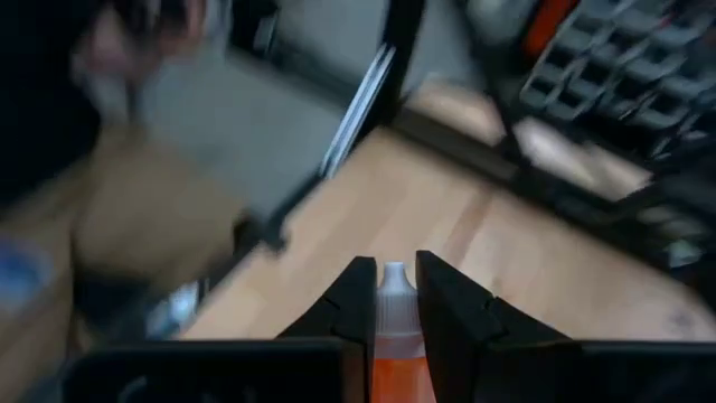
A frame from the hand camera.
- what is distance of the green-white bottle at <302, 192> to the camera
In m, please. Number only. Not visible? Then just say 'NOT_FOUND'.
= NOT_FOUND
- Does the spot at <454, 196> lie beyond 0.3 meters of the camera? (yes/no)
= yes
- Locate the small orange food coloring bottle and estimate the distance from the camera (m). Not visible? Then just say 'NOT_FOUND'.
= <394, 347>, 0.087 meters
